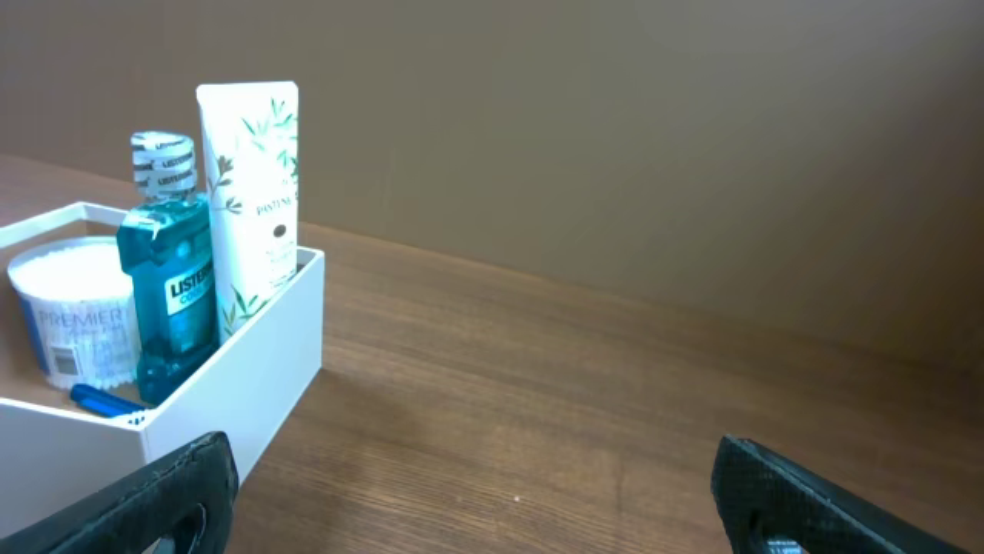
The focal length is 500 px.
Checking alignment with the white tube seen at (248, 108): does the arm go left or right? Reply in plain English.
From the hand's current position, the white tube is to the left.

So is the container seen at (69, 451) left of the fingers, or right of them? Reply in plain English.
Relative to the end effector, the container seen at (69, 451) falls on the left.

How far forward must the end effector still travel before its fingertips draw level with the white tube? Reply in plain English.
Projected onto the approach axis, the distance from the fingertips to the white tube comes to 8.4 inches.

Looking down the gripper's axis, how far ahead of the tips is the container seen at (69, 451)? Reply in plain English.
Depth-wise, along the approach, the container seen at (69, 451) lies in front of the fingers by 3.0 inches.

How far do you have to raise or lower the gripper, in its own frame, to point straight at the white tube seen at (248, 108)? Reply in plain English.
The TCP, moving up or down in gripper coordinates to center on the white tube seen at (248, 108), needs to go 1.6 inches up.

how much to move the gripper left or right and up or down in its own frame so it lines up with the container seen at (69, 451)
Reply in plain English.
In the gripper's own frame, pointing the fingers straight at the container seen at (69, 451) calls for a shift of 6.5 inches left and 2.9 inches down.

